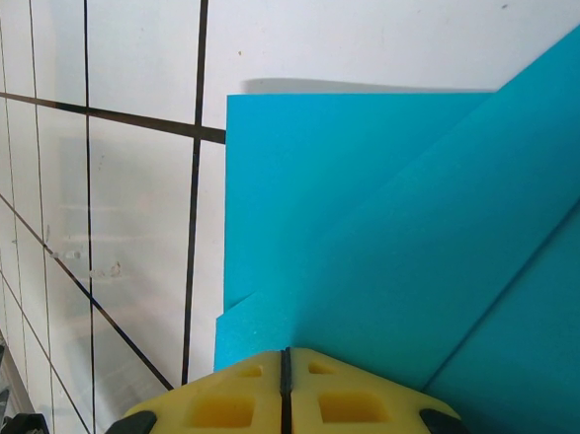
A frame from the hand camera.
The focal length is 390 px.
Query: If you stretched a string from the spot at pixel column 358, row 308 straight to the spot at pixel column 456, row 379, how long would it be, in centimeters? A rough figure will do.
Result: 2 cm
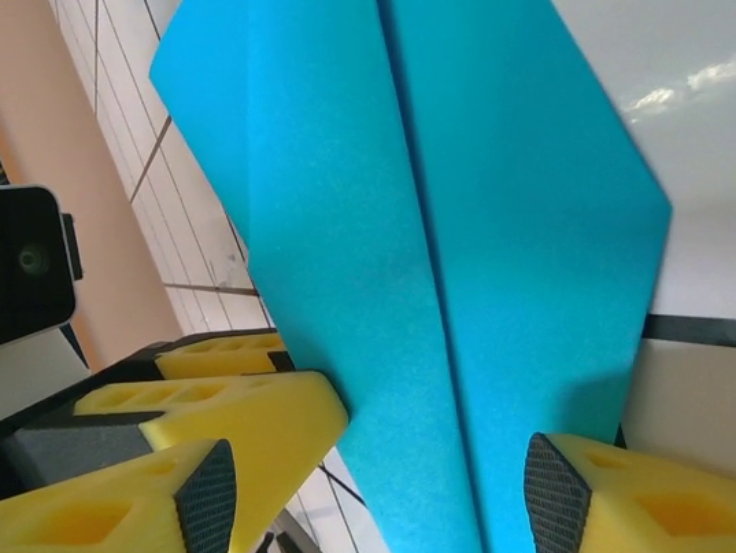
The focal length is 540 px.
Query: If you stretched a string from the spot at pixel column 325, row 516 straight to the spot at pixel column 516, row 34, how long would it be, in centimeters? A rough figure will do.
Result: 32 cm
